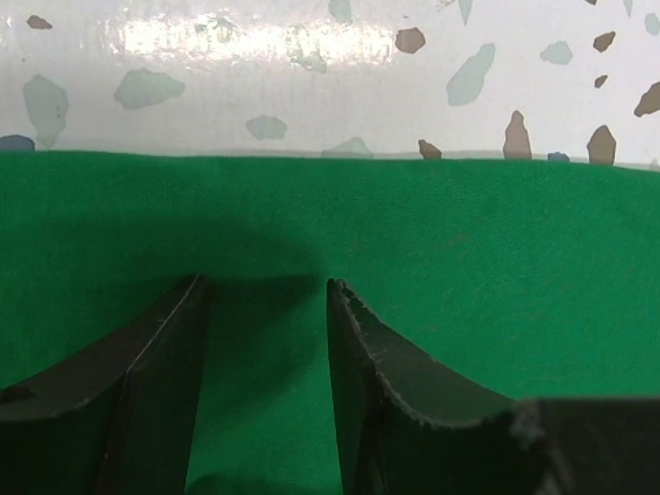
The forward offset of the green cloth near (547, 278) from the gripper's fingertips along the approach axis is 2.4 centimetres.
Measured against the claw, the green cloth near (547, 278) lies right.
